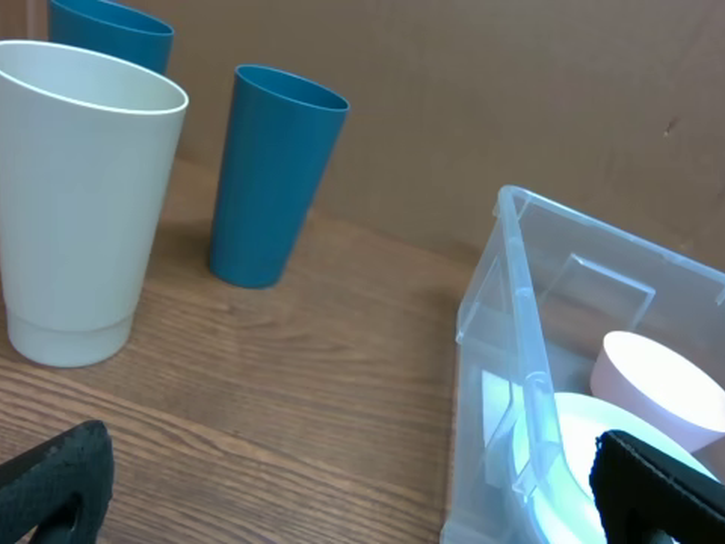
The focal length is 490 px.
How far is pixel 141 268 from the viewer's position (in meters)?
0.287

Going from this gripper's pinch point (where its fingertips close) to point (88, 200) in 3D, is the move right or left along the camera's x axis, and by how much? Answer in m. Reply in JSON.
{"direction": "left", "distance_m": 0.126}

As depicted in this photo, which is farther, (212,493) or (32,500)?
(212,493)

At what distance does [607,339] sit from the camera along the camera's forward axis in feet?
1.425

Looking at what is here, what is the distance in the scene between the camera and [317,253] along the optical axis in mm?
517

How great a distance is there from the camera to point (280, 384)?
1.107ft

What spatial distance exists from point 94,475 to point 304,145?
0.294 metres

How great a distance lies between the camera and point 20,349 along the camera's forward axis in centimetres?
28.3

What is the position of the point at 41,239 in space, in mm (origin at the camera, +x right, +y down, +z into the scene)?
(-156, -16, 235)

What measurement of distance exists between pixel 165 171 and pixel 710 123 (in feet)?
1.853

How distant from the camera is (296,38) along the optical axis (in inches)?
20.74

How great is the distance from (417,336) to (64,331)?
283mm

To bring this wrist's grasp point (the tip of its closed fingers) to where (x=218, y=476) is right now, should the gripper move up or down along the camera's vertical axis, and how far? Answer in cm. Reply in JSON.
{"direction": "down", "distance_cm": 7.7}

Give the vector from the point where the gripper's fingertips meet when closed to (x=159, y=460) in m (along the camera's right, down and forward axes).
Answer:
(-0.106, 0.066, 0.164)

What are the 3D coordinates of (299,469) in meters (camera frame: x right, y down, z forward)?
(-0.037, 0.115, 0.285)

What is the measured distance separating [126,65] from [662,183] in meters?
0.562

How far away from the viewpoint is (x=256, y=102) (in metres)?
0.338

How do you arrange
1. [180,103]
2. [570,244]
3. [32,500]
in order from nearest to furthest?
[32,500] < [180,103] < [570,244]

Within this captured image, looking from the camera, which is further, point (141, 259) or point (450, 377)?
point (450, 377)

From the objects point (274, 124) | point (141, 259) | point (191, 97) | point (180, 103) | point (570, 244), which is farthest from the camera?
point (191, 97)

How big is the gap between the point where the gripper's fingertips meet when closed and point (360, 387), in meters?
0.273

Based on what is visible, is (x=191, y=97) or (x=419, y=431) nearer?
(x=419, y=431)

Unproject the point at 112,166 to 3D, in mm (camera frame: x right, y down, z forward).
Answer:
(-114, -48, 222)

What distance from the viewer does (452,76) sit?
530 millimetres

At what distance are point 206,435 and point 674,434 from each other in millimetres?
351

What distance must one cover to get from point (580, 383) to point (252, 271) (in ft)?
1.070

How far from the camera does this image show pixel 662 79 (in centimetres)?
51.4
